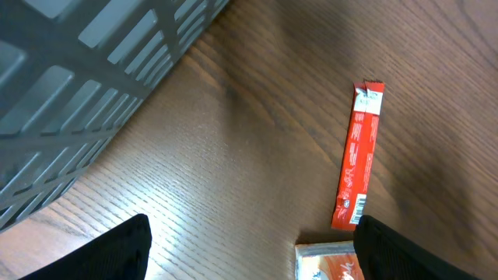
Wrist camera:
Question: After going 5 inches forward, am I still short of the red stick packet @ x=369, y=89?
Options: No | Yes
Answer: Yes

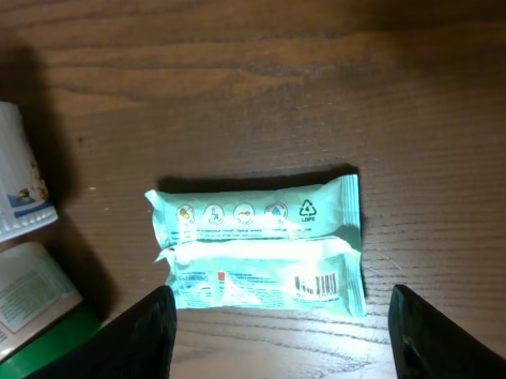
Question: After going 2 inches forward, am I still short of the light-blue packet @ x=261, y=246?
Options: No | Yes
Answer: Yes

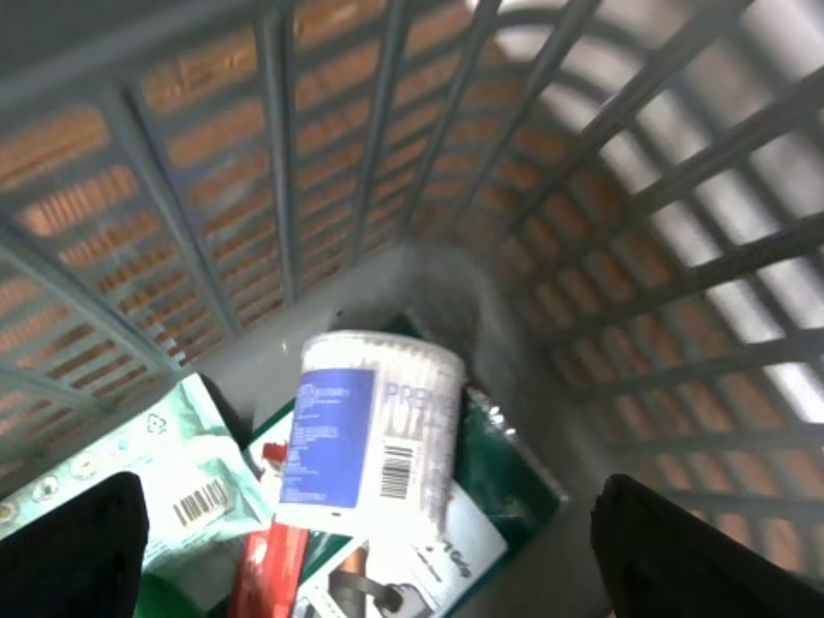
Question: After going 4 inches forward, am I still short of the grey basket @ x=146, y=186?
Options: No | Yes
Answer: No

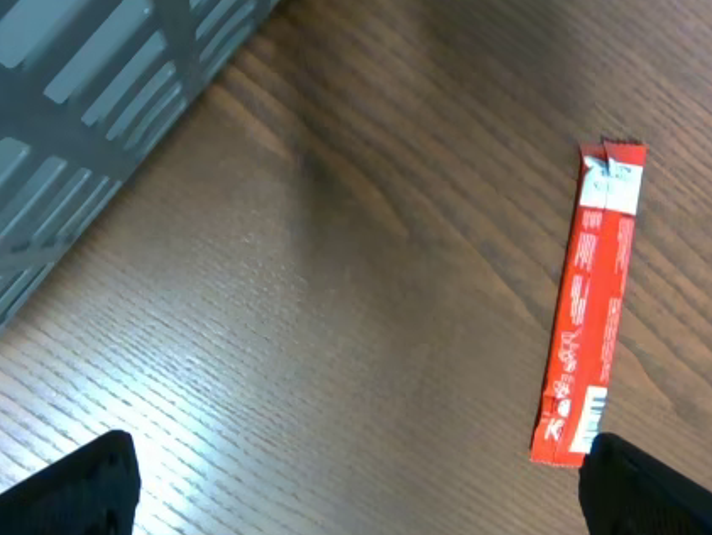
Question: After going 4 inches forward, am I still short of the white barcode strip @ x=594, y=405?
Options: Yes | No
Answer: Yes

